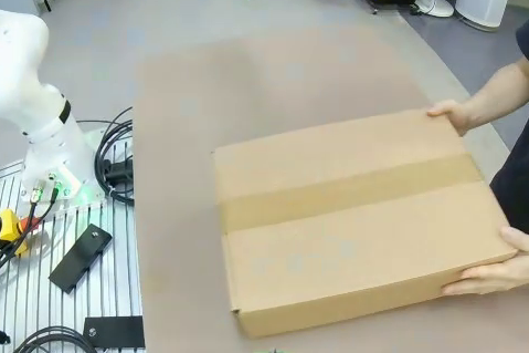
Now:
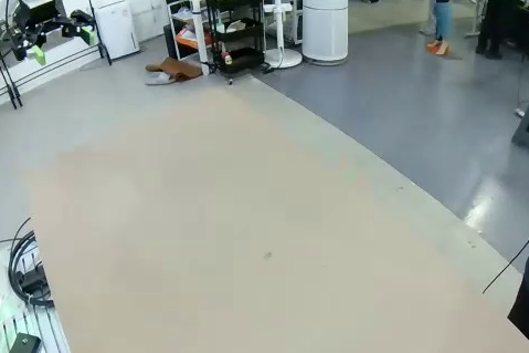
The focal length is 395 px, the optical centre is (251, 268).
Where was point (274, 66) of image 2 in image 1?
[423, 11]
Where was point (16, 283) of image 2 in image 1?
[100, 171]
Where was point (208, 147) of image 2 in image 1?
[342, 88]
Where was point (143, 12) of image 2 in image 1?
out of view
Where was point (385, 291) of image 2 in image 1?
[476, 320]
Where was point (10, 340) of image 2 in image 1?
[80, 228]
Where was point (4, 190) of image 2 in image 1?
[115, 59]
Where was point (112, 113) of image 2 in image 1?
[244, 8]
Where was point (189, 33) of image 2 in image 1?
out of view
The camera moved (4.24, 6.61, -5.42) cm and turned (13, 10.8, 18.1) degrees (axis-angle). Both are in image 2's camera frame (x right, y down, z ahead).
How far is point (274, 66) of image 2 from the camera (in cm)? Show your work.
Same point in image 1: (423, 11)
Lens distortion: too large to triangulate
Depth: about 288.4 cm
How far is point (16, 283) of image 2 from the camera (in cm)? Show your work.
Same point in image 1: (100, 171)
Lens distortion: too large to triangulate
Depth: about 80.3 cm
